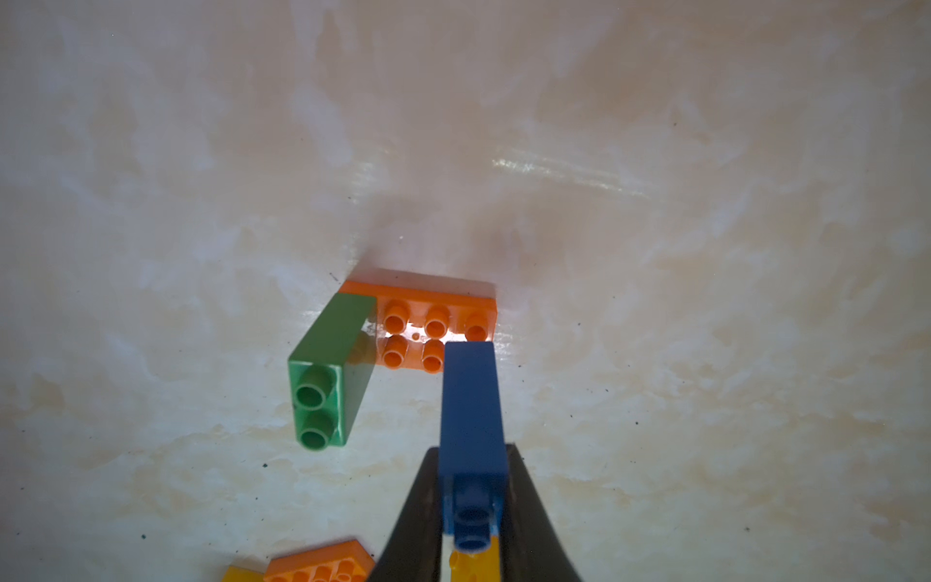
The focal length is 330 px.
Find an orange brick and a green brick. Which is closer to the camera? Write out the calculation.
Orange brick: at (425, 320), depth: about 13.1 cm
Green brick: at (331, 362), depth: about 9.4 cm
Comparison: 9.4 < 13.1
Closer to the camera: green brick
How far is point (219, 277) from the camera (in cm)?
13.7
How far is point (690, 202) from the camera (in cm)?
12.8
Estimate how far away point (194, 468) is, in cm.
18.0
